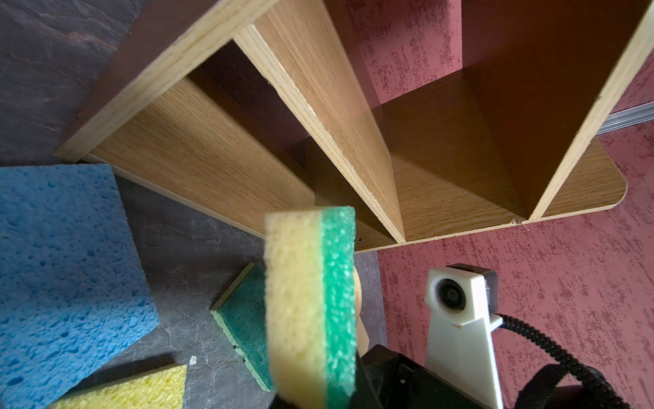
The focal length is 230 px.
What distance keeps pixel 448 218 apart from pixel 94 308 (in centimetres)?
35.9

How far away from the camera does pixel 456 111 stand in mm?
357

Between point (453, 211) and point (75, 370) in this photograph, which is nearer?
point (75, 370)

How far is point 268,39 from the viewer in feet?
0.341

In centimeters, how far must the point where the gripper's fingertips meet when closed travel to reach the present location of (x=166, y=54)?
13.2

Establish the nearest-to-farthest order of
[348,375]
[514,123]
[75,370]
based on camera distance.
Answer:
[348,375] < [75,370] < [514,123]

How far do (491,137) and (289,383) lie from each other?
14.78 inches

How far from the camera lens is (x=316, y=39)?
6.70 inches

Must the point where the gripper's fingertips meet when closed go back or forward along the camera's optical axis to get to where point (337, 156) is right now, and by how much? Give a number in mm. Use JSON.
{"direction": "forward", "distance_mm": 74}

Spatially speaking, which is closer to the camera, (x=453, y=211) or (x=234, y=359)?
(x=234, y=359)

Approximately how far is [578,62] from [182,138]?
0.302m

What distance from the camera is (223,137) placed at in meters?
0.269

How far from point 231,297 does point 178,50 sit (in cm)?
20.8

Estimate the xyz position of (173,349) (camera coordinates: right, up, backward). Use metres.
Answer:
(-0.129, -0.116, -0.196)

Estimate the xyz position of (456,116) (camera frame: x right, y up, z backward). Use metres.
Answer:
(0.204, 0.126, -0.355)

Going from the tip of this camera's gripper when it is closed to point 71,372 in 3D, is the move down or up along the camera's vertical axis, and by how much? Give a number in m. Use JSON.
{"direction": "down", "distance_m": 0.041}

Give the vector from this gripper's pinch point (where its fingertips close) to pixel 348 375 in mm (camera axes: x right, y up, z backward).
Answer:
(7, 8, 33)

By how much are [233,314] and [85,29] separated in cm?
26.8

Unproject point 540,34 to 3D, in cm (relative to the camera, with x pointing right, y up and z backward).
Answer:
(15.6, 11.4, -16.6)

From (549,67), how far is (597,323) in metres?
0.742

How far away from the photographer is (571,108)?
15.3 cm

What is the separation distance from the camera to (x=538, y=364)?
583mm

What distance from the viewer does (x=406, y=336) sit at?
2.461ft

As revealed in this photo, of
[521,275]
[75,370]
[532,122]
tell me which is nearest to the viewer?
[75,370]

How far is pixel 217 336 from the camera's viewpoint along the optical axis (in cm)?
23.4

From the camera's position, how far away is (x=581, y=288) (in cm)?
59.8

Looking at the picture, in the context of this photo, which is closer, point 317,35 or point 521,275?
point 317,35
